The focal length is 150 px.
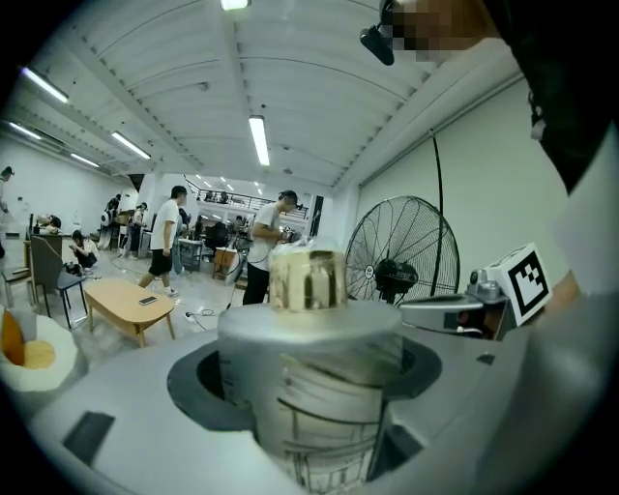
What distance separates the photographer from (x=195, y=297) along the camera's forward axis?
6.777 feet

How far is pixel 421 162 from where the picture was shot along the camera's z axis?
1.27 metres

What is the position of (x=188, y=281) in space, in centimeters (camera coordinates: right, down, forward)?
(-260.7, 76.1, 260.1)

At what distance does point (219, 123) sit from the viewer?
6.009ft

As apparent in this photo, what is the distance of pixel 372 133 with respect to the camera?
1754 mm

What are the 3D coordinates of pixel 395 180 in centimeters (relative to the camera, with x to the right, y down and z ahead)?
(120.4, -92.6, 174.7)

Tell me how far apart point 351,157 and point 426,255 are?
2556 mm

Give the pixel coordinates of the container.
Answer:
(312,400)

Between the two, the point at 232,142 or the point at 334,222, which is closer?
the point at 232,142

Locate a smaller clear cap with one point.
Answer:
(308, 281)

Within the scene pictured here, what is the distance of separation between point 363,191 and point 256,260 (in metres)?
2.40

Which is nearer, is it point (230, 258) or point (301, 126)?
point (301, 126)

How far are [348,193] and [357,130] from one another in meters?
1.28

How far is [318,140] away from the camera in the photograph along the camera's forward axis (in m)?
2.17

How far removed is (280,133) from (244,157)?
1339 millimetres

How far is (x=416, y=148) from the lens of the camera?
132.5cm

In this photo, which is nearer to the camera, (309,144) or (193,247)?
(309,144)

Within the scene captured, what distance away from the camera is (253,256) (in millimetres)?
1399

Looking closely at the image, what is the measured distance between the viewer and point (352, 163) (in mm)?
2634
